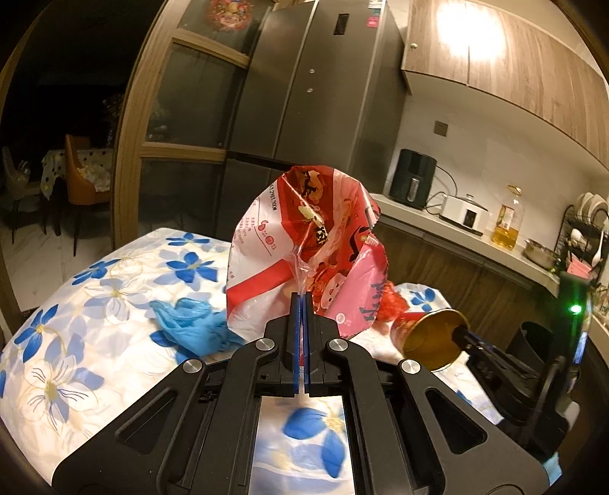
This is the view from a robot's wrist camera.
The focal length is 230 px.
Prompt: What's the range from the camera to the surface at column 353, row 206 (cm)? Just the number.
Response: 15.7

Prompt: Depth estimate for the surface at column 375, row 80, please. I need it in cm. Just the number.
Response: 73.5

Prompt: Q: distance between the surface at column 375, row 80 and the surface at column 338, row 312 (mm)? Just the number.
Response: 959

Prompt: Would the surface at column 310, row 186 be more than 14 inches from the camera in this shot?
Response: no

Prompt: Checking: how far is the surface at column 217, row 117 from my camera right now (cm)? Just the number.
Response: 112.6

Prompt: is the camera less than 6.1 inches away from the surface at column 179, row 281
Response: no

